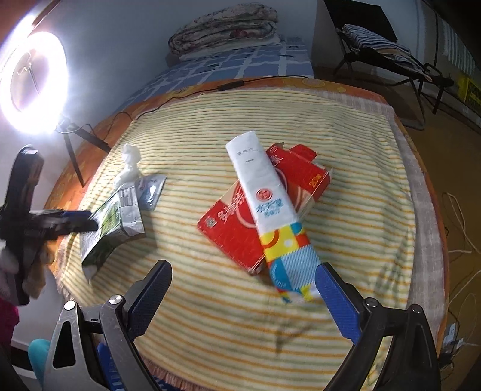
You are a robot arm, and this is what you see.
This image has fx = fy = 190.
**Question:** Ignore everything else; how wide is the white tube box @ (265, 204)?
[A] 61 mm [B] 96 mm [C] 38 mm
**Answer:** C

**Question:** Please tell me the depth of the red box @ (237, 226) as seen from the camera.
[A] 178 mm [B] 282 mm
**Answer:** A

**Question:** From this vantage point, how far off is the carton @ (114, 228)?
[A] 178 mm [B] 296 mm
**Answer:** A

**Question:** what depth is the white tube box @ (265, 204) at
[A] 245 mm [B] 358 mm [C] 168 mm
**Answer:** C

